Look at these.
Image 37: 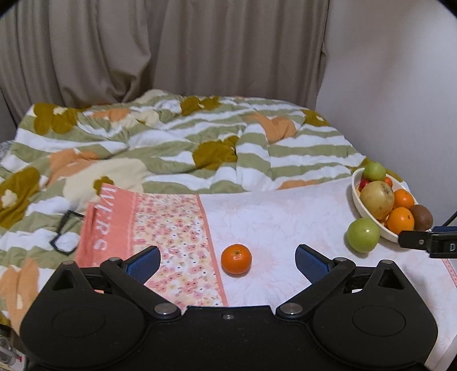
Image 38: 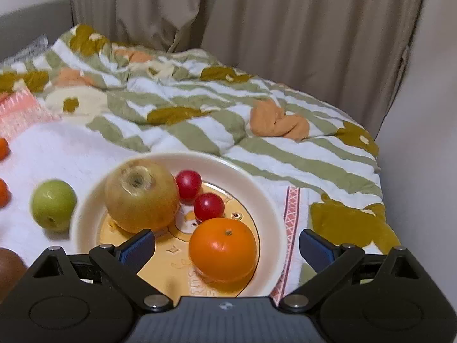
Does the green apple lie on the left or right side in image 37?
Right

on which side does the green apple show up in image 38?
Left

